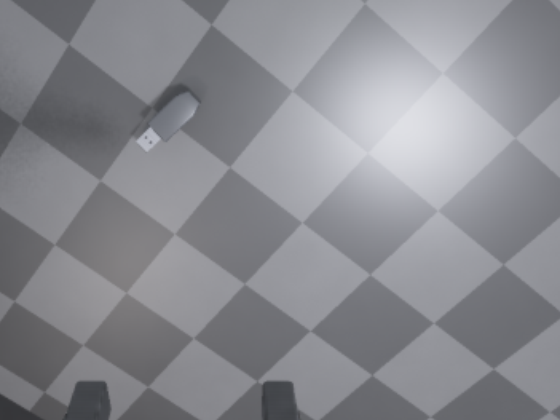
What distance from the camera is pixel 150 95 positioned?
238 millimetres

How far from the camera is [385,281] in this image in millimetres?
287

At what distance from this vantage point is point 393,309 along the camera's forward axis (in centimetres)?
29.5

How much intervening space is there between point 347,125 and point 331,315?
0.117 meters

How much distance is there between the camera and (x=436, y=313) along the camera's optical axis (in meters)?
0.297

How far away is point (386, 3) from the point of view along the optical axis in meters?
0.229

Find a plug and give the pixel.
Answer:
(169, 118)

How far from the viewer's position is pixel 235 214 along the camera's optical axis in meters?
0.266

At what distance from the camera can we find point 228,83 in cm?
23.8

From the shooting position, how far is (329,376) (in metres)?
0.312

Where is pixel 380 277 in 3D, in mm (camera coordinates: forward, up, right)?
(286, -39, 57)

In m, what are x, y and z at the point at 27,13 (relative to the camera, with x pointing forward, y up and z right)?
(0.219, 0.098, -0.126)
